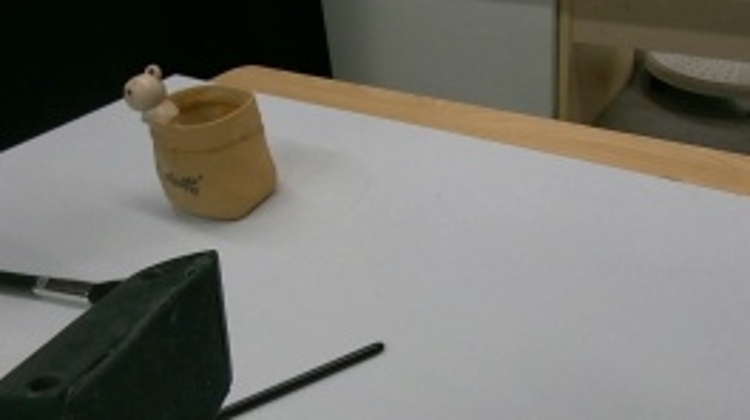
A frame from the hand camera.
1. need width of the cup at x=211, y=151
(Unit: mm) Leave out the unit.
79
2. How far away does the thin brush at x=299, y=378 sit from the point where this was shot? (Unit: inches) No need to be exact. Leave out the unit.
12
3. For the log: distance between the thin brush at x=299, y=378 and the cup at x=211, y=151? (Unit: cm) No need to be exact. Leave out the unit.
18
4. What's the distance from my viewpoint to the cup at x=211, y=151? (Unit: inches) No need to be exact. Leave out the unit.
16
